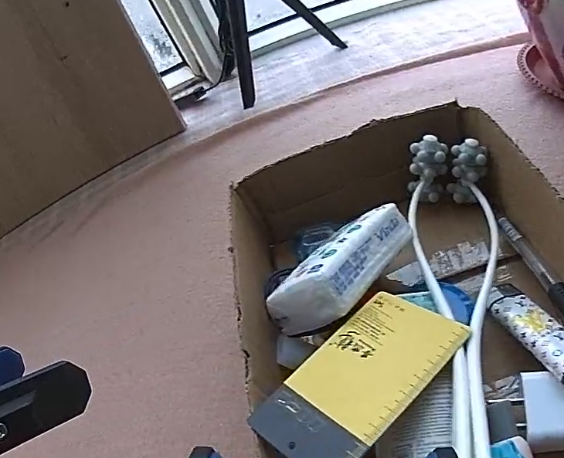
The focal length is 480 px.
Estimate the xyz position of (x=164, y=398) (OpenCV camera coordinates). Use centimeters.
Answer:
(-7.9, 10.8, 29.3)

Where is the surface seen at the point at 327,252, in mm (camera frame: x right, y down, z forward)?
(22, 12, 230)

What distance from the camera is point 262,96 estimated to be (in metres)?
0.534

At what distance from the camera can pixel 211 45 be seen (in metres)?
0.596

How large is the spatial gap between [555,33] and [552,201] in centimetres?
18.5

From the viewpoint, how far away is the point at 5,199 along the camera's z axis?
1.822ft

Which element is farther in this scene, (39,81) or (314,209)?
(39,81)

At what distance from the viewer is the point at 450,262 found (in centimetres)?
27.3

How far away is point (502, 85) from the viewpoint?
399 mm

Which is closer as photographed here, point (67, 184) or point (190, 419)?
point (190, 419)

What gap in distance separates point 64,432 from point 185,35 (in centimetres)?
47.9

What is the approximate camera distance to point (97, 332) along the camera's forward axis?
36.4cm

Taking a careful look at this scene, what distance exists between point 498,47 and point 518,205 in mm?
283

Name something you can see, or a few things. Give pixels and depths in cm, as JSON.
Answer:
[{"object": "black pen", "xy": [559, 293], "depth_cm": 20.8}]

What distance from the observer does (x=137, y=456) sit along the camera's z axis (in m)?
0.269

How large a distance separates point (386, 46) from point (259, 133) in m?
0.195

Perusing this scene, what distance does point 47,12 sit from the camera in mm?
450

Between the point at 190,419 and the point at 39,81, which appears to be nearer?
the point at 190,419
